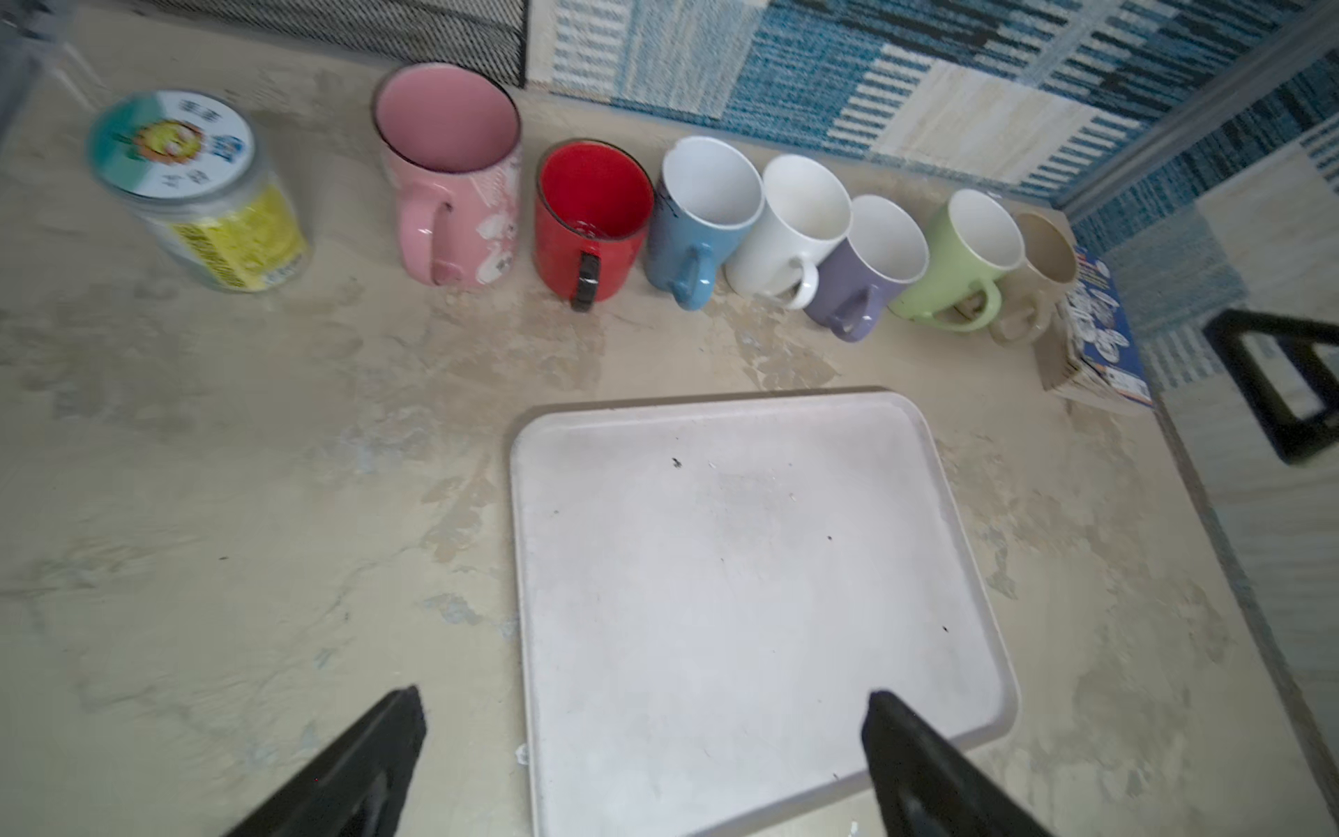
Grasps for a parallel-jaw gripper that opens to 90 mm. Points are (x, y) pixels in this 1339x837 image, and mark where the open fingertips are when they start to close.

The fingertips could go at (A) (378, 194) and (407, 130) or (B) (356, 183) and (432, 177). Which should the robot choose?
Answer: B

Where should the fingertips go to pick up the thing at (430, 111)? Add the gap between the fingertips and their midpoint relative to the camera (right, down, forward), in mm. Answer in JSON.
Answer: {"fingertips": [[381, 193], [529, 194]], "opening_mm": 90, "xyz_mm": [-119, -128, 304]}

